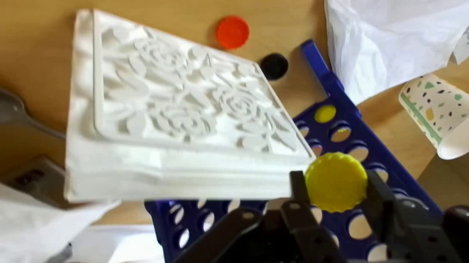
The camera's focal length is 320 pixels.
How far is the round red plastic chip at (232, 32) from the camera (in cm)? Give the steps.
Actual span ≈ 3.0 cm
Opposite edges: (232, 16), (232, 49)
Apparent span = 49 − 16 = 33 px
Distance from the camera = focal length × actual span / apparent span = 320 × 3.0 / 33 = 29.1 cm
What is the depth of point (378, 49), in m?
0.381
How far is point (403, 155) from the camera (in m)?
0.606
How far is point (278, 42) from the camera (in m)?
0.339
